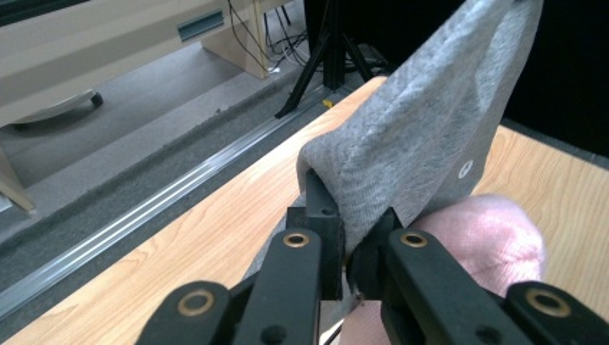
In this picture, how far from the camera is the spot at pixel (30, 108)? Use a full sentence.
Answer: The z-distance from the camera to the spot at pixel (30, 108) is 1004 millimetres.
depth from camera for the spot at pixel (249, 17)
Use a full sentence.
Answer: The spot at pixel (249, 17) lies at roughly 1426 millimetres from the camera.
Estimate the real-world distance between the spot at pixel (391, 266) and the spot at pixel (62, 28). Reply in plain English.
Answer: Straight-line distance, the spot at pixel (391, 266) to the spot at pixel (62, 28): 1266 millimetres.
Which lies at a shorter distance from the camera: the spot at pixel (391, 266) or the spot at pixel (62, 28)? Use a full sentence.
Answer: Between the spot at pixel (391, 266) and the spot at pixel (62, 28), the one that comes first in depth is the spot at pixel (391, 266).
Would you say the spot at pixel (32, 311) or the spot at pixel (135, 204) is farther from the camera? Use a full sentence.
Answer: Measured from the camera, the farther of the spot at pixel (32, 311) and the spot at pixel (135, 204) is the spot at pixel (135, 204).
What is the distance between the camera and the spot at pixel (345, 25)? Use a full sentence.
Answer: The spot at pixel (345, 25) appears at a camera distance of 1364 millimetres.
What is the true 3D distance from the spot at pixel (249, 17) to the spot at pixel (345, 25)? Use a full sentence.
Answer: A straight line from the spot at pixel (249, 17) to the spot at pixel (345, 25) would be 443 millimetres long.
